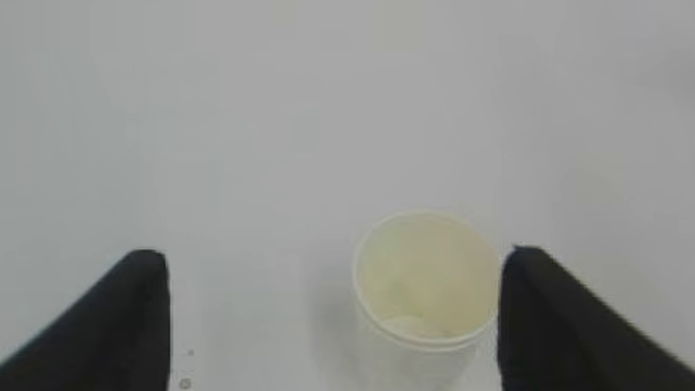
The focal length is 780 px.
Operator: Relative to my fingertips, how far to the side is the cup?
Robot: That's 0.051 m to the right.
Operator: Along the line the hand is pointing, how far ahead of the fingertips does the cup lie?
Robot: About 0.254 m along the axis.
